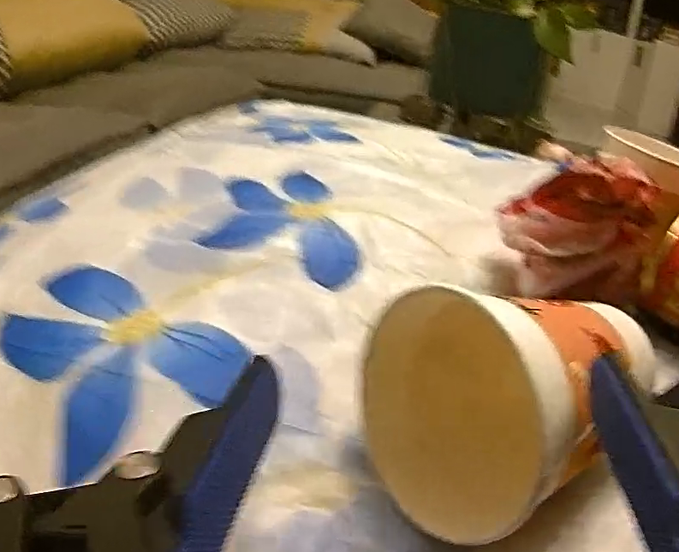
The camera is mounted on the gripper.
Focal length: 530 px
camera distance: the point at x=585, y=75 less than the point at x=616, y=510? Reply YES or NO.
=> NO.
Estimate how far from the lens the point at x=58, y=80 is.
=> Roughly 1211 mm.
In terms of depth, which comes first from the camera: the point at x=127, y=394 or the point at x=451, y=191?
=> The point at x=127, y=394.
Estimate the camera's range to the point at x=223, y=477.
=> Roughly 81 mm.
How far off is the point at x=648, y=310 from whoever took this picture?
=> Roughly 228 mm.
Calculate the distance from the point at x=223, y=477 to the point at x=451, y=191.
=> Roughly 296 mm.
